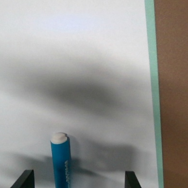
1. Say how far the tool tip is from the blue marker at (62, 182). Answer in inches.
1.0
